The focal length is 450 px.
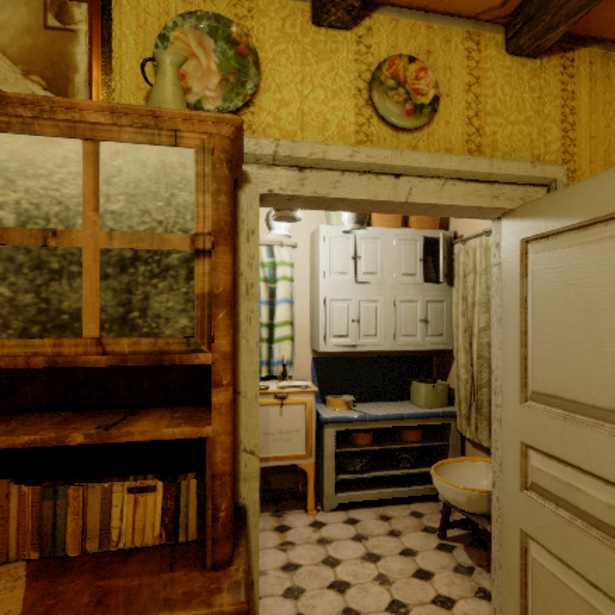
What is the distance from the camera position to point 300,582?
2.78m

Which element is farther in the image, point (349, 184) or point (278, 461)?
point (278, 461)

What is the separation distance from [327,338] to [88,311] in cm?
284

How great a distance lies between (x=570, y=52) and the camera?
1.96m

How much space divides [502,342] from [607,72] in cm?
135

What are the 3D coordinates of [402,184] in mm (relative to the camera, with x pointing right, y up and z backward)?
(391, 494, -1793)

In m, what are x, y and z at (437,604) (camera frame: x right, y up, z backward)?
(0.76, -1.71, -2.49)

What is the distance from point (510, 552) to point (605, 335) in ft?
3.59

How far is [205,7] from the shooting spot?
1736 mm

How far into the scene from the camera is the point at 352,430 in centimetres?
412

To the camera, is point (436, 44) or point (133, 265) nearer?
point (133, 265)

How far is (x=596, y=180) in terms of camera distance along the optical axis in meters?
1.41

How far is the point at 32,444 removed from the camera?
1.19 m

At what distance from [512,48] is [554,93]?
279 mm

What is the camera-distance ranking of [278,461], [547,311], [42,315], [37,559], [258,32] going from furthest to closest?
1. [278,461]
2. [258,32]
3. [547,311]
4. [37,559]
5. [42,315]

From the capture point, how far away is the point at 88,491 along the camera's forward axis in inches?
54.0

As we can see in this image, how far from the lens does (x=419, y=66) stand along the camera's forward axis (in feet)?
5.97

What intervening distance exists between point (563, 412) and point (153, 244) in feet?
4.92

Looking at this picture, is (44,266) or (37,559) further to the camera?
(37,559)

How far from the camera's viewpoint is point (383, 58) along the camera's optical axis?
1.83 m

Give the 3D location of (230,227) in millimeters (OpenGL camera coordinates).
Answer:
(-210, 222, -1288)

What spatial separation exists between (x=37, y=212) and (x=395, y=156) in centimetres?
122

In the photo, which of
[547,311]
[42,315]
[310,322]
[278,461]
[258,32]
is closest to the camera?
[42,315]
